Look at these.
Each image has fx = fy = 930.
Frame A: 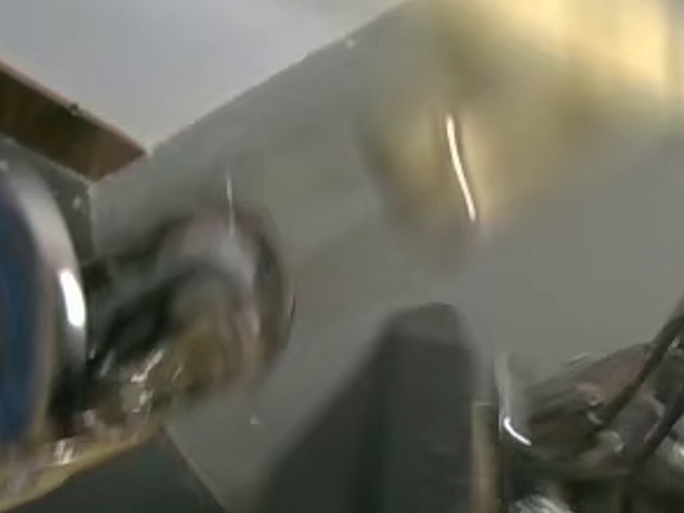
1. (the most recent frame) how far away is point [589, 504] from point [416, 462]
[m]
approx 0.025 meters
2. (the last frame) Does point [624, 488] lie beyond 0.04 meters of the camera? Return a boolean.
true
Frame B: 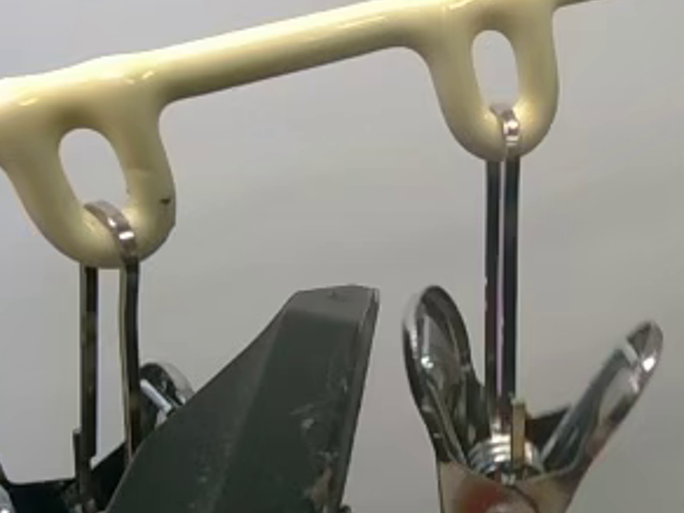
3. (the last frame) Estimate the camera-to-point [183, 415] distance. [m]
About 0.080 meters from the camera.
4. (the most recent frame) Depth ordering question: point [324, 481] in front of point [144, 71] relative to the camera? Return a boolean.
true
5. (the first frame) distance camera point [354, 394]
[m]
Maybe 0.079 meters.
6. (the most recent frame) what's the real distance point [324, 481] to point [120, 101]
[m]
~0.079 meters
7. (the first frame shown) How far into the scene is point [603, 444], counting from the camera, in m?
Somewhere near 0.086 meters.
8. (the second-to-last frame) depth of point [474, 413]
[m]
Its depth is about 0.080 meters.
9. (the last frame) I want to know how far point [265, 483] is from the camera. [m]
Somewhere near 0.069 meters.
